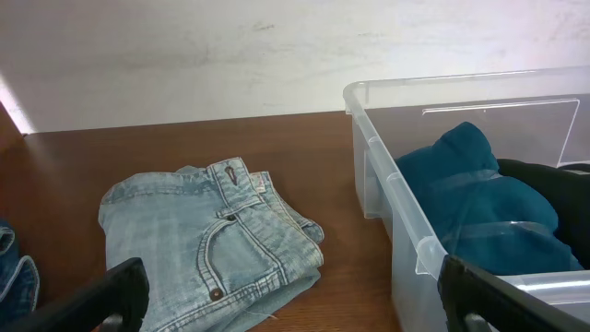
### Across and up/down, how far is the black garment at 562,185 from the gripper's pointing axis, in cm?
26.0 centimeters right and 7.1 centimeters down

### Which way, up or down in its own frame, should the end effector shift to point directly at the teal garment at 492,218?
down

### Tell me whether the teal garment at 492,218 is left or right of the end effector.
right

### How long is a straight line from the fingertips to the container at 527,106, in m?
about 0.399 meters

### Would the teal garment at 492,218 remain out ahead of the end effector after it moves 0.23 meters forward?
no

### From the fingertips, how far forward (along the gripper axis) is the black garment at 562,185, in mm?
about 180 millimeters

